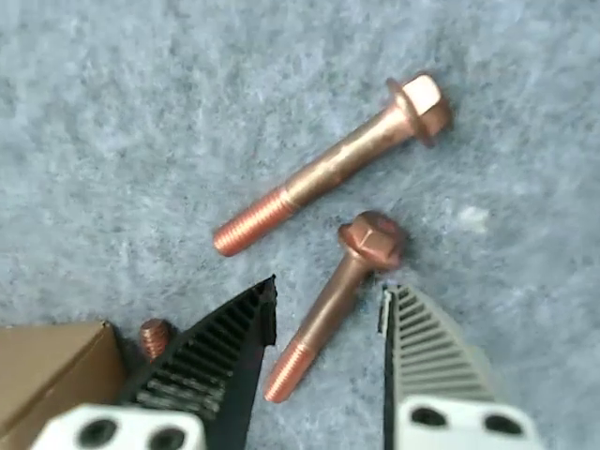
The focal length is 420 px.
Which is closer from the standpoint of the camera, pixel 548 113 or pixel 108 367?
pixel 548 113

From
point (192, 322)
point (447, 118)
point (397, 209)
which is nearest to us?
point (447, 118)

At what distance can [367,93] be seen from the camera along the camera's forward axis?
113 mm

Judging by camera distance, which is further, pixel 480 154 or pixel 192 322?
pixel 192 322

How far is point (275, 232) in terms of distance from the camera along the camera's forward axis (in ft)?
0.426

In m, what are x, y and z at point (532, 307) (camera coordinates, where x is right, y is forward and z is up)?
(0.071, 0.130, -0.025)

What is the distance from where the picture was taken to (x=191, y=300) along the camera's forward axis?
141 mm

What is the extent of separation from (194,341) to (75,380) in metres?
0.053

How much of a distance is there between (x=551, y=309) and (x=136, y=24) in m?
0.144

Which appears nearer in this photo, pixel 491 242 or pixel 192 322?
pixel 491 242

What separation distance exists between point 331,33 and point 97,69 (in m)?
0.065

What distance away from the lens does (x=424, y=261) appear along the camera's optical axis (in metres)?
0.128

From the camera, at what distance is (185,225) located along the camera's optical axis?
13.2 cm

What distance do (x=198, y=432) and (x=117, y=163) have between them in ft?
0.280

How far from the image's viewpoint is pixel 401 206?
0.402 ft

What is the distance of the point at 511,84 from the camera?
0.108 meters

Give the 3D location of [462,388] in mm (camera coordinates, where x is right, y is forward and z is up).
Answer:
(31, 81, -31)

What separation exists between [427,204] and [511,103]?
0.034 meters

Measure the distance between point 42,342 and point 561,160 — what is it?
0.165 metres

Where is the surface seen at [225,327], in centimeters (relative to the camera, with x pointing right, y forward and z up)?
(-1.9, 10.9, -2.6)

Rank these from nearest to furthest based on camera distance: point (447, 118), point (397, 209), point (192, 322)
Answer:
point (447, 118), point (397, 209), point (192, 322)

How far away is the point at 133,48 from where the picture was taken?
11.5 centimetres

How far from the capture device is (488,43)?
0.347 feet
